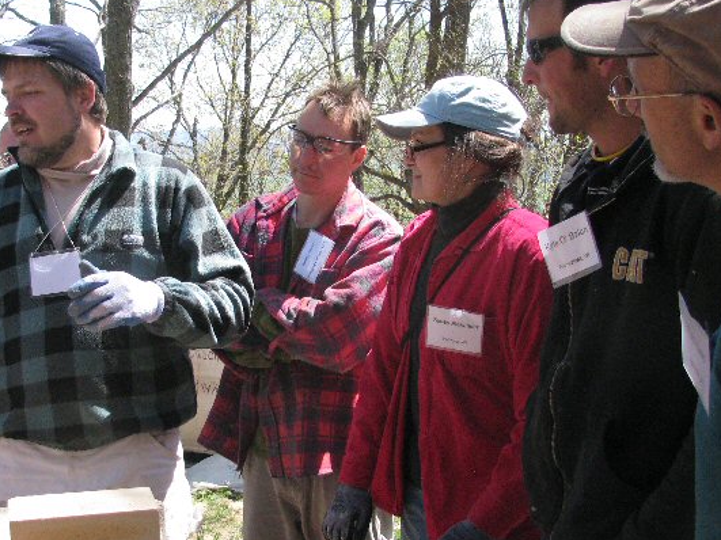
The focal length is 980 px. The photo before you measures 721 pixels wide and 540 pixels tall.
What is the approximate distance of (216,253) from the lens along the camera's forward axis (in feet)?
8.11

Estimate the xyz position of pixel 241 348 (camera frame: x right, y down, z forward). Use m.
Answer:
(-0.36, 0.24, 2.95)

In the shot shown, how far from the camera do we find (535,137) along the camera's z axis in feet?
9.04

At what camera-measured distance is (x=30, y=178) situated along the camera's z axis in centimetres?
251

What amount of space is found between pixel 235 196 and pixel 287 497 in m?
11.6

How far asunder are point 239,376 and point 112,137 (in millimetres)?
901

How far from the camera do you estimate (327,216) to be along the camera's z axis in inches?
124

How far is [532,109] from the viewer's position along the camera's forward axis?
186 inches

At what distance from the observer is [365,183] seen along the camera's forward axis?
1440 centimetres

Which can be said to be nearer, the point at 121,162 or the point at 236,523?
the point at 121,162

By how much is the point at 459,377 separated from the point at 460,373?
12mm

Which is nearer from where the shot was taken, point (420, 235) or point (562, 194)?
point (562, 194)

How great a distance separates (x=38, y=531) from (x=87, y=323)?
710mm

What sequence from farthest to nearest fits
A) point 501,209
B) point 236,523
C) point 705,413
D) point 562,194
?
point 236,523 → point 501,209 → point 562,194 → point 705,413

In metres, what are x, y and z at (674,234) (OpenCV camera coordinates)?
(0.54, -0.06, 1.72)

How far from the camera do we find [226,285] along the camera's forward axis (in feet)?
7.91

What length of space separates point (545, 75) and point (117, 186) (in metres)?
1.12

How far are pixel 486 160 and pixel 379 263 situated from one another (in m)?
0.67

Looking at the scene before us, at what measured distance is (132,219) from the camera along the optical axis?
96.4 inches

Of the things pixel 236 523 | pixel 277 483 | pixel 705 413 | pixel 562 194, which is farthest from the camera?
pixel 236 523

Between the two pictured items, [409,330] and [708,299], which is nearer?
[708,299]

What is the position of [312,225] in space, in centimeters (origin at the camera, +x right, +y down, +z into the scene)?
(-16, -14, 318)

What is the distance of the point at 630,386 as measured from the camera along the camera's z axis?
1712 millimetres
